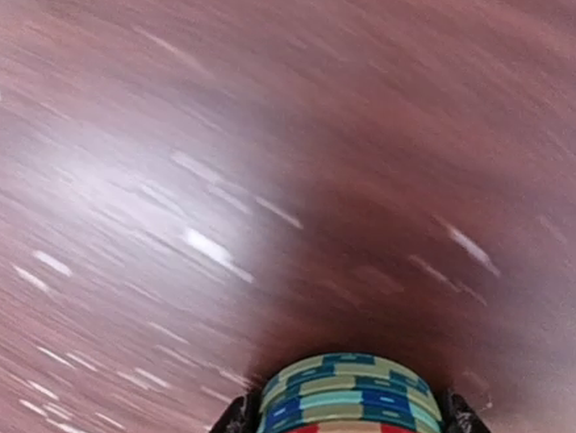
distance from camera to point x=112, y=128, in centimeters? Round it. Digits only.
8
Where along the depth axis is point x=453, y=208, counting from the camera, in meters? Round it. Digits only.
0.07
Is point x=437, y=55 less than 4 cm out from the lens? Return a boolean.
False
